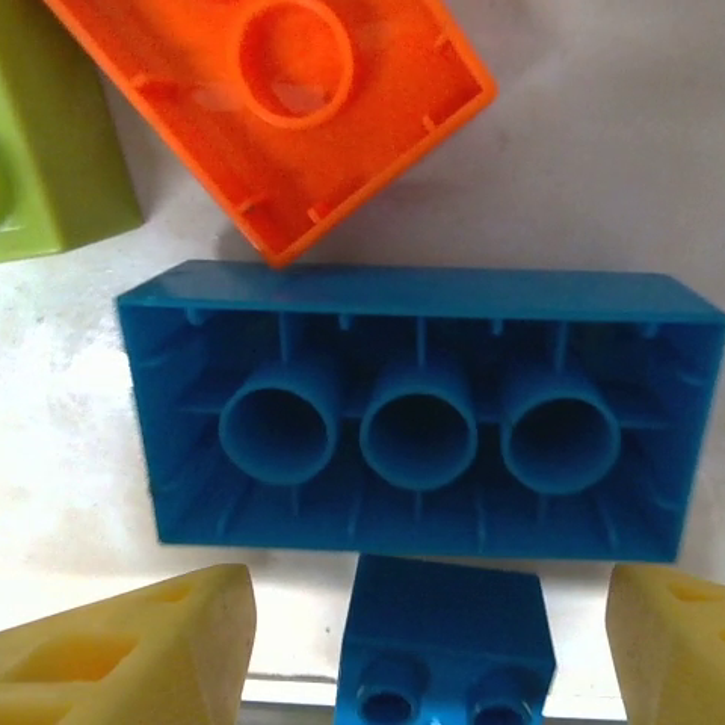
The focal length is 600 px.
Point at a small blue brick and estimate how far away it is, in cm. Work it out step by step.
Location: (446, 642)
Endpoints: (343, 639), (555, 662)
Size in the image = √((555 - 343)² + (662 - 639)²) = 213 px
Actual size ≈ 3.1 cm
Depth = focal length × actual size / size in the image = 600 × 3.1 / 213 = 8.7 cm
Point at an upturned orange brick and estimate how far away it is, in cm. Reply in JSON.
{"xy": [284, 106], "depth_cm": 6.9}
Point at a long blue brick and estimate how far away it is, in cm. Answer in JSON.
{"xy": [420, 408], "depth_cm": 7.7}
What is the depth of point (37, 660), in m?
0.065
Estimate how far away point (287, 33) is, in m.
0.065
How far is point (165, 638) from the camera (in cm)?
6.7
